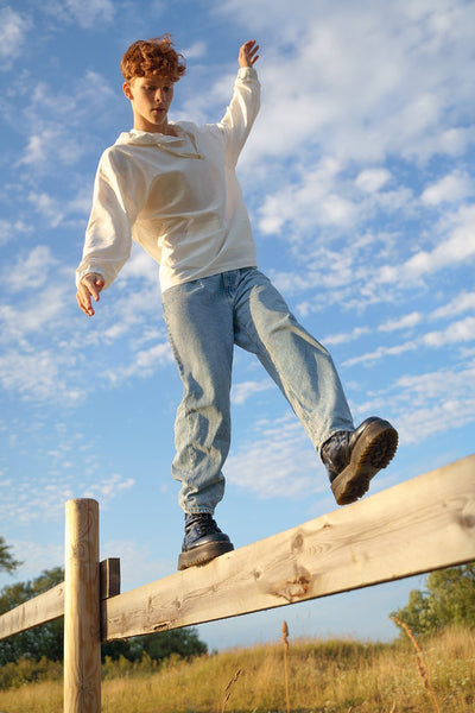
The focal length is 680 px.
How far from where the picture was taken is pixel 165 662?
12648 mm

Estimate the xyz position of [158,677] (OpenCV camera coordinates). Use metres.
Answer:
(-1.27, 5.19, 11.02)

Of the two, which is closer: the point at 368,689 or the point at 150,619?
the point at 150,619

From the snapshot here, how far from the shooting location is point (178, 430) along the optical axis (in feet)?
8.96

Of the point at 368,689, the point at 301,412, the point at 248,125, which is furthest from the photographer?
the point at 368,689

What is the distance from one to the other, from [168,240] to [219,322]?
48 cm

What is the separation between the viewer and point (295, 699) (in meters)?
8.63

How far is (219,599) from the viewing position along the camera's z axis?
7.30 ft

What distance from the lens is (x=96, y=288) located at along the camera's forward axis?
8.59 feet

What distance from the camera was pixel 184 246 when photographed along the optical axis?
9.43 ft

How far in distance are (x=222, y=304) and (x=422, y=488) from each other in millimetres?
1493

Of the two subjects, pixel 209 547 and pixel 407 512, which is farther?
pixel 209 547

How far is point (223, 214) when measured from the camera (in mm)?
2941

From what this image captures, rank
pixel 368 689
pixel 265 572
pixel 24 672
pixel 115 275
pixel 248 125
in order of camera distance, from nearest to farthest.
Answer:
pixel 265 572, pixel 115 275, pixel 248 125, pixel 368 689, pixel 24 672

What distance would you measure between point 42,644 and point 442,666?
8921 millimetres

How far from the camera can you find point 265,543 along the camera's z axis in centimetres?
200

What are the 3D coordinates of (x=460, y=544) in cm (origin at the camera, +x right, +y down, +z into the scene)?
(43, 37, 133)

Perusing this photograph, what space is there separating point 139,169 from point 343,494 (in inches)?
65.3

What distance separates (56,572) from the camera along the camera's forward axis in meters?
15.5

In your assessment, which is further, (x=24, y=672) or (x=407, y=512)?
(x=24, y=672)

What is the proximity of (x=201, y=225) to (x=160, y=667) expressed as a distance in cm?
1191

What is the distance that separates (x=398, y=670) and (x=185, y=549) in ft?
25.3

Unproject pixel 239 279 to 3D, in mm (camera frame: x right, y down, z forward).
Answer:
(7, -315, 2809)
